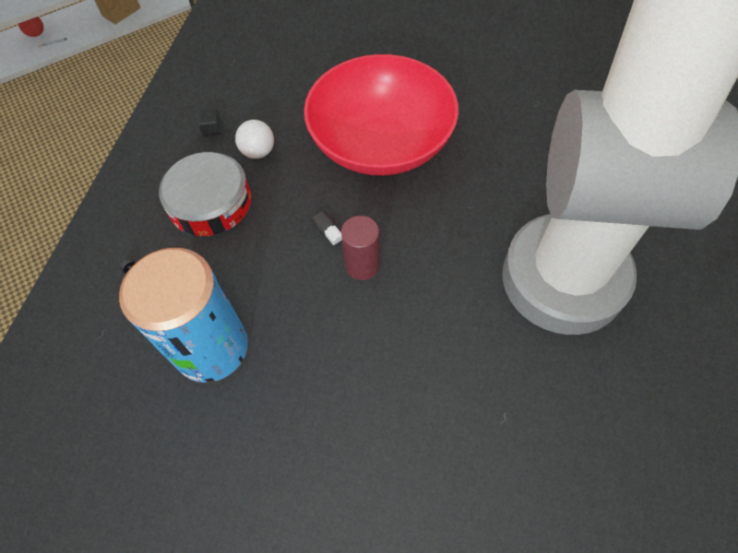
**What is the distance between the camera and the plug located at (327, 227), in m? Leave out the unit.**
0.540

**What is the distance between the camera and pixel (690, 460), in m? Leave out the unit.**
0.440

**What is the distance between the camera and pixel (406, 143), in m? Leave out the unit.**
0.600

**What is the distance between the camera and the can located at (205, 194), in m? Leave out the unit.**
0.535

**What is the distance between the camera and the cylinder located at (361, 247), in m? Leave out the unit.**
0.473

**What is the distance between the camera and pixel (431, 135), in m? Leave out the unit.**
0.593

